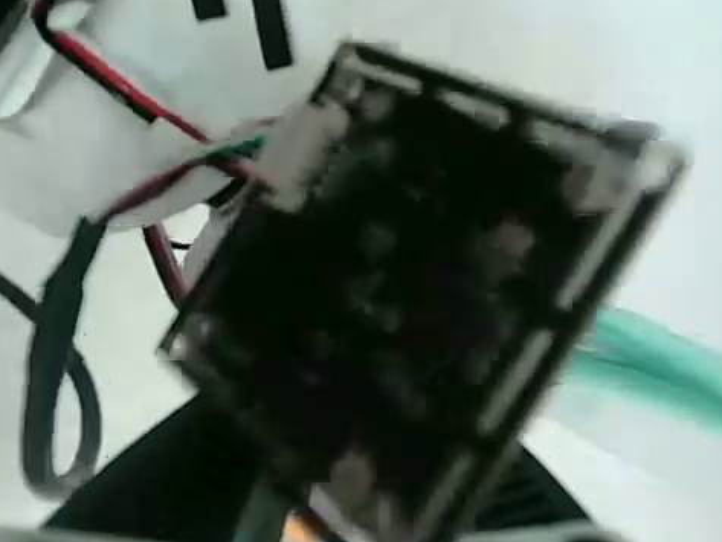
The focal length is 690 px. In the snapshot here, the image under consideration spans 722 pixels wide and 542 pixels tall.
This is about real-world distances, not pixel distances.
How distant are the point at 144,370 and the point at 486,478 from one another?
222 mm

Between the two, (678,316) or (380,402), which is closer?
(380,402)

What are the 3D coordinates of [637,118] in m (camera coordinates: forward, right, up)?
(0.363, 0.147, 0.081)

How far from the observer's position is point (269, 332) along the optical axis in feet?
0.35

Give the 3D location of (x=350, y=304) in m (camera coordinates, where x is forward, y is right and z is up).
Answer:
(0.100, -0.002, -0.005)

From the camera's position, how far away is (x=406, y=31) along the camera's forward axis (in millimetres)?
306

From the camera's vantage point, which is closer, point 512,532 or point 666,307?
point 512,532

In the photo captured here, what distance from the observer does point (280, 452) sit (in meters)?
0.10

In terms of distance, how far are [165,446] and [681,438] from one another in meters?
0.39

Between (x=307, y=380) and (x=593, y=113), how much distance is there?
0.974 feet

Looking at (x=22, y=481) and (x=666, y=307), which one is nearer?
(x=22, y=481)

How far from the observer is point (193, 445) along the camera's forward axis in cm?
10.1

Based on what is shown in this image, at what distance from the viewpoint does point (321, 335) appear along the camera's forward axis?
102 millimetres

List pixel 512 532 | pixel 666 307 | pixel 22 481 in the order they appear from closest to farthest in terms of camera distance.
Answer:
pixel 512 532 < pixel 22 481 < pixel 666 307

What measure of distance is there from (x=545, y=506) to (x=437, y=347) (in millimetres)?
24

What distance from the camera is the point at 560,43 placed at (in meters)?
0.34

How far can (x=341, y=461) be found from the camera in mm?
94

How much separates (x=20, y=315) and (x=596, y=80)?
287 mm

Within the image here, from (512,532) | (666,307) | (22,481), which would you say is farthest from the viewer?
(666,307)

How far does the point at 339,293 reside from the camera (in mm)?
102

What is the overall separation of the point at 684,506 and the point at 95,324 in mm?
357

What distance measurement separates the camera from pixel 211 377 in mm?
110

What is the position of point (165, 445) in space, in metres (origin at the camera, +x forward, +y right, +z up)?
(0.101, -0.028, -0.025)
